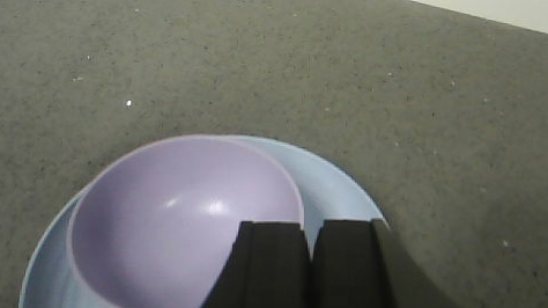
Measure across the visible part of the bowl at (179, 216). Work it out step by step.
Physical size ≈ 13.1 cm
Opposite edges: (92, 291), (259, 149)
Apparent size = √((259 - 92)² + (291 - 149)²) = 219 px
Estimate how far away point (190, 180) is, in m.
0.396
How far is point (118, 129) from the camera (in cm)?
47.2
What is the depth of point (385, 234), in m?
0.110
